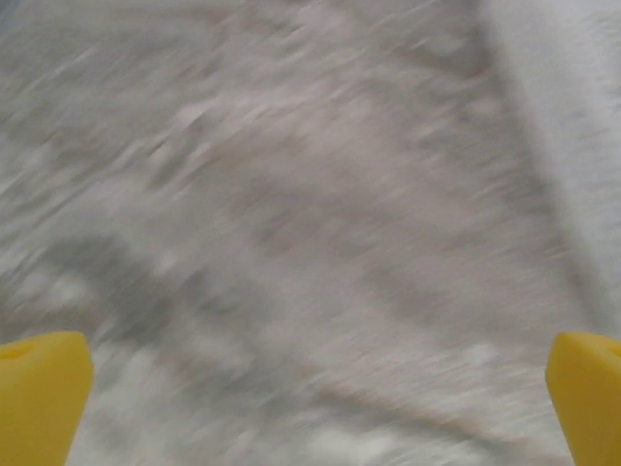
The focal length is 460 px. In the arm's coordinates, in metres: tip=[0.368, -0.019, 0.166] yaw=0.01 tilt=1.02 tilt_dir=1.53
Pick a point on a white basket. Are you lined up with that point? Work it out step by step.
White basket: pixel (598, 81)
Spot straight below the gripper: (296, 429)
Error right in the picture ≈ 0.130 m
Error up in the picture ≈ 0.131 m
Picture right, in the arm's axes = (cos(yaw), sin(yaw)) = (cos(0.01), sin(0.01)) = (1.000, 0.010)
Picture up, in the arm's axes = (-sin(yaw), cos(yaw)) = (-0.010, 1.000)
Move = error right * picture right + error up * picture up = 0.130 * (1.000, 0.010) + 0.131 * (-0.010, 1.000) = (0.129, 0.132) m
New position = tip + move = (0.368, -0.019) + (0.129, 0.132) = (0.497, 0.113) m
Length of the move = sqrt(0.129^2 + 0.132^2) = 0.185 m
Lined up (within 0.02 m)? 0.185 >= 0.02, so no
